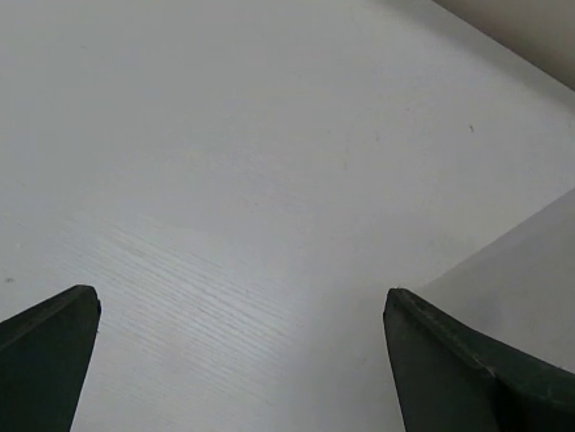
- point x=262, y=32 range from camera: 0.565 m
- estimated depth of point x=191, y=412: 0.386 m
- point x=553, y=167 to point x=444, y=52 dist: 0.198 m
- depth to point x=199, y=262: 0.436 m
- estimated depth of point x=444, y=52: 0.667 m
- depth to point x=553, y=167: 0.661 m
